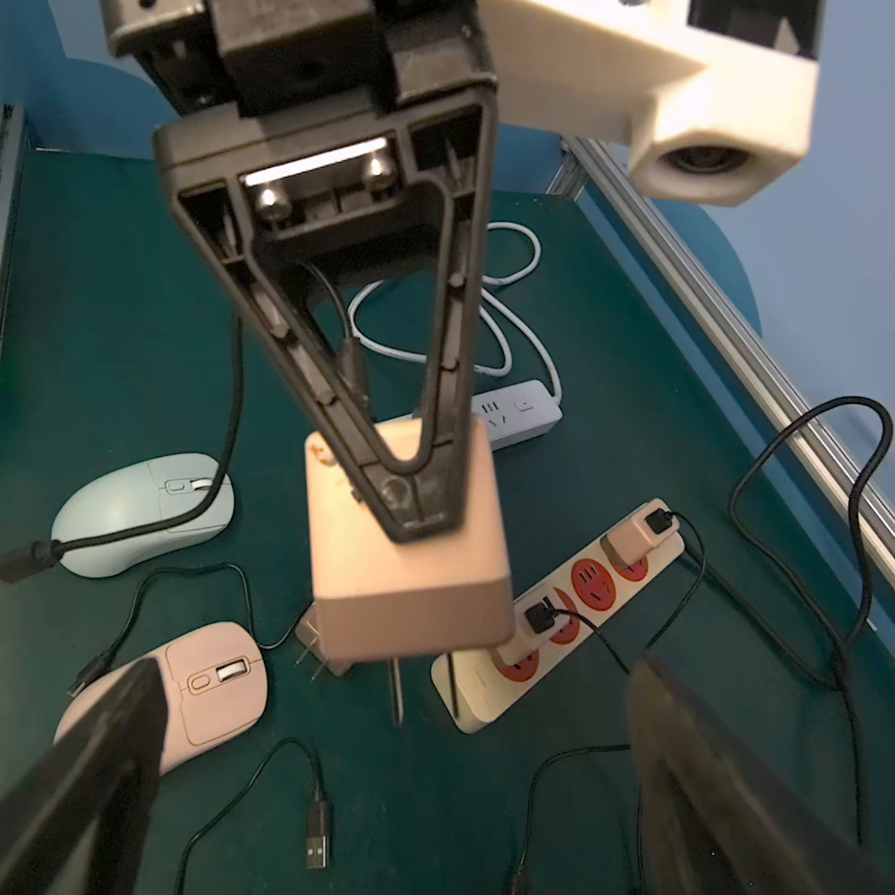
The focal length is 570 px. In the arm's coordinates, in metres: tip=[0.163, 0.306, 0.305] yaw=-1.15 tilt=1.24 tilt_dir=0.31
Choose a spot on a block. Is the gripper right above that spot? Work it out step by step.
Block: at (407, 584)
Where the gripper would land: (213, 878)
Offset right in the picture ~ 0.005 m
Offset up in the picture ~ 0.022 m
Picture right, in the arm's axes = (cos(yaw), sin(yaw)) = (cos(-1.15), sin(-1.15)) = (0.408, -0.913)
Picture up, in the arm's axes = (-sin(yaw), cos(yaw)) = (0.913, 0.408)
Move = offset right * picture right + offset up * picture up = 0.005 * (0.408, -0.913) + 0.022 * (0.913, 0.408) = (0.022, 0.004) m
Target = tip + move = (0.163, 0.306) + (0.022, 0.004) = (0.185, 0.310) m
Distance to move = sqrt(0.022**2 + 0.004**2) = 0.022 m
Lined up (within 0.02 m)? 0.022 >= 0.02, so no
